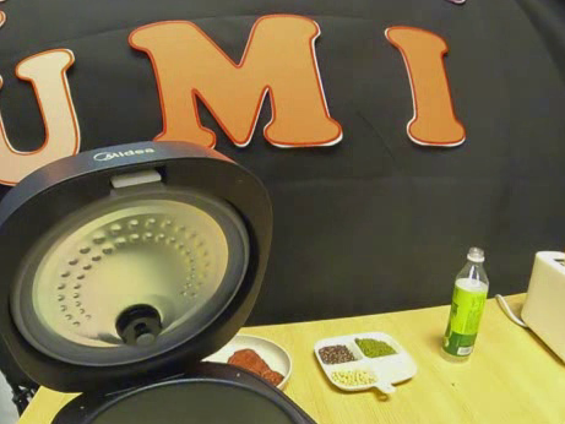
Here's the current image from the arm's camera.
Can you tell how much farther the camera is from the spot at pixel 96,118 than from the spot at pixel 416,381? Roughly is fine.
10 centimeters
Report the depth value at the spot at pixel 130,44. Roughly is fine.
64 centimeters
Say which is more distant from the camera: the spot at pixel 9,60 or the spot at pixel 65,293.
The spot at pixel 9,60
Estimate how far from the lens the spot at pixel 259,70 is. Roughly is fine.
69 centimeters
Now find how far the spot at pixel 9,60 is from the spot at pixel 96,118. Roughly is fine.
25 centimeters
Find the real distance, not the image one, between the spot at pixel 65,293 and the spot at pixel 416,381. Roughly is fine.
56 centimeters
Quick one: depth of the spot at pixel 242,389? Roughly is fine.
34 centimeters
Tell me how far it is between the spot at pixel 242,389 and the spot at pixel 259,70. Roughly is fine.
59 centimeters
